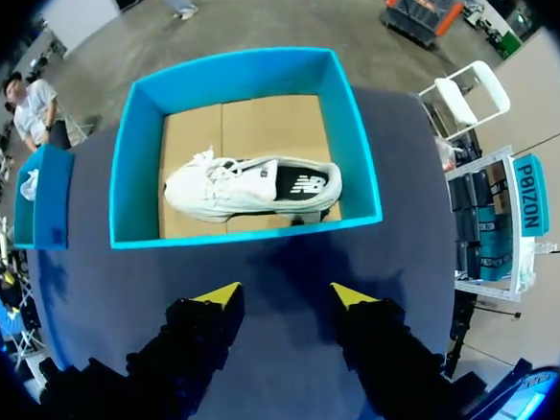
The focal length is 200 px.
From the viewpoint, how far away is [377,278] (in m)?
0.351

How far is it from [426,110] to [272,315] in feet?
5.746

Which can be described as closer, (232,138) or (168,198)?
(168,198)

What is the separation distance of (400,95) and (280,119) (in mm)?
351

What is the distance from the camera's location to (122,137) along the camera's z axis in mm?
236

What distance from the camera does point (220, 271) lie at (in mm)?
348

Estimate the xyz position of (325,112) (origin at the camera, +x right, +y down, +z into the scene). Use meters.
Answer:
(0.090, -0.195, 0.364)

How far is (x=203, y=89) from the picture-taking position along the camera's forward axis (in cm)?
32.7

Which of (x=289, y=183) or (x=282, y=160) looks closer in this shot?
(x=282, y=160)

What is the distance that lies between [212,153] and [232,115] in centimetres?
15.3

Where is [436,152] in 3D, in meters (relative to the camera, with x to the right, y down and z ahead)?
(0.407, -0.150, 0.394)

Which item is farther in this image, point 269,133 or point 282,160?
point 269,133

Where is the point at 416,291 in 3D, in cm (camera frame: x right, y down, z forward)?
(30.2, 18.0, 34.7)

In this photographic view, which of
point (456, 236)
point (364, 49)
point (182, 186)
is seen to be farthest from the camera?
point (364, 49)

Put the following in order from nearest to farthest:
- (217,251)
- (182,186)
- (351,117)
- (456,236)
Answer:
(351,117) < (182,186) < (217,251) < (456,236)

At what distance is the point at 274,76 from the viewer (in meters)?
0.325

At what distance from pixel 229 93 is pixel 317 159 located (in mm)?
228

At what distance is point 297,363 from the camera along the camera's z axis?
12.74 inches

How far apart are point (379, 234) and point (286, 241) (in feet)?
0.605

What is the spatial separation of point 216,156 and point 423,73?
2.401 m

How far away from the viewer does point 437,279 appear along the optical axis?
0.350 m

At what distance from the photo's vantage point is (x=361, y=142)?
24.3 centimetres

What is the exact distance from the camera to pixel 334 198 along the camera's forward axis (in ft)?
0.895
